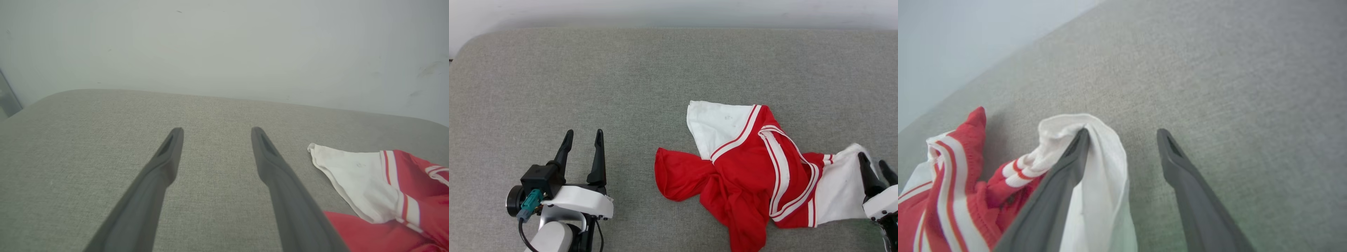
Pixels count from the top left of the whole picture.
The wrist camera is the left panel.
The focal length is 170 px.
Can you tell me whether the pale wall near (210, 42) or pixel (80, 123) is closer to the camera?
pixel (80, 123)
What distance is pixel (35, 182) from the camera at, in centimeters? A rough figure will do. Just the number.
19
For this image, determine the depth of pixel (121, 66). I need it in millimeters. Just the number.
521
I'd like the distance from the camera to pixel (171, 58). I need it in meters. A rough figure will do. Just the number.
0.51
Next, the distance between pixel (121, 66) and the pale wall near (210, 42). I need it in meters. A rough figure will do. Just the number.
0.29
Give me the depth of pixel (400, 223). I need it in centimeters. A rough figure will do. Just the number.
16
